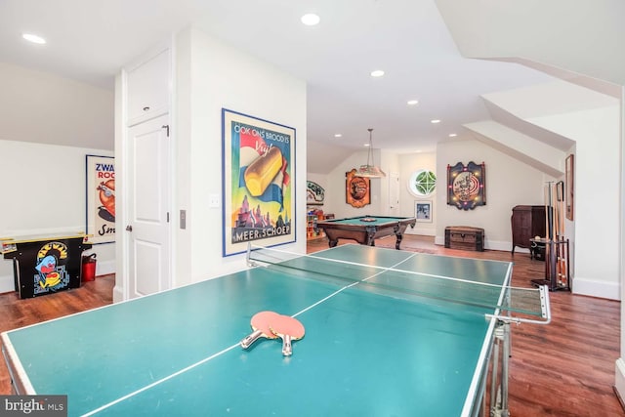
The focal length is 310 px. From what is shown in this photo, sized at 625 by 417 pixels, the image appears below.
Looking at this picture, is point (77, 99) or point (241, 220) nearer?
point (241, 220)

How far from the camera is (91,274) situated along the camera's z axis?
4422mm

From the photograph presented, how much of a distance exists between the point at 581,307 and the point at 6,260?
271 inches

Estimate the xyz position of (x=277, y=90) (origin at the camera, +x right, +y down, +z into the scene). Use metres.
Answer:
(-0.35, -1.20, 3.10)

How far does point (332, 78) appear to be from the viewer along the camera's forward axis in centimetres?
338

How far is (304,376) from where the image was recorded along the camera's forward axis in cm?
81

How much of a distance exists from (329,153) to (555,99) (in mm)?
5380

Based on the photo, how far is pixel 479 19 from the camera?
85.4 inches

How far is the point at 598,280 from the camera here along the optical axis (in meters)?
3.67

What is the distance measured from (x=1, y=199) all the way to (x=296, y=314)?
183 inches

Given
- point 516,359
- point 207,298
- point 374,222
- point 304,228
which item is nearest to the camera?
point 207,298

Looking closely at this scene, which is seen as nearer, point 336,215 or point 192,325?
point 192,325

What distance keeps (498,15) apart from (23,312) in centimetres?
506

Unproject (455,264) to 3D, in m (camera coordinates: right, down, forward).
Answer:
(1.05, 0.41, 2.24)

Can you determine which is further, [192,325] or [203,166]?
[203,166]

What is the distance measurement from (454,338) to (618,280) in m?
4.03

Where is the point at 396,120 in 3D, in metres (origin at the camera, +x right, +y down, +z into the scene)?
(1.46, -1.52, 5.28)

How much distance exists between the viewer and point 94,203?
15.2 feet

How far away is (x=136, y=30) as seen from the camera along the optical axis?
2.38 m

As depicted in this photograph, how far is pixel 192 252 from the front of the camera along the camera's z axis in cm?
237

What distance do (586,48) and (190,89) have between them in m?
2.55

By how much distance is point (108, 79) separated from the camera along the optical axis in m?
3.32

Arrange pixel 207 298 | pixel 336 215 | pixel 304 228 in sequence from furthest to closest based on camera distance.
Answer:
pixel 336 215
pixel 304 228
pixel 207 298
